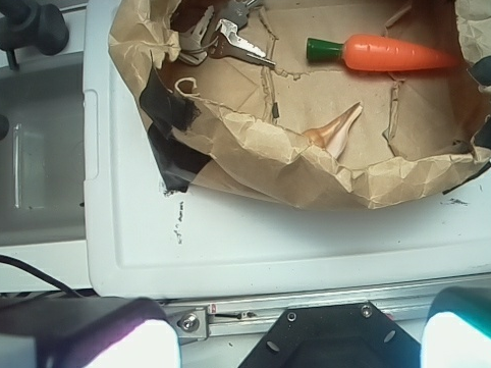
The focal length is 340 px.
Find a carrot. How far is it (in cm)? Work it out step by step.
Pixel: (364, 52)
Opposite edges: (383, 37), (383, 70)
Size in the image = 70 - 37 = 33 px
Actual size ~ 2.7 cm
Depth = focal length * actual size / size in the image = 340 * 2.7 / 33 = 27.8 cm
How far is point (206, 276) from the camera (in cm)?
28.1
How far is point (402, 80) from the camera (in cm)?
29.0
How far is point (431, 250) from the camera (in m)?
0.283
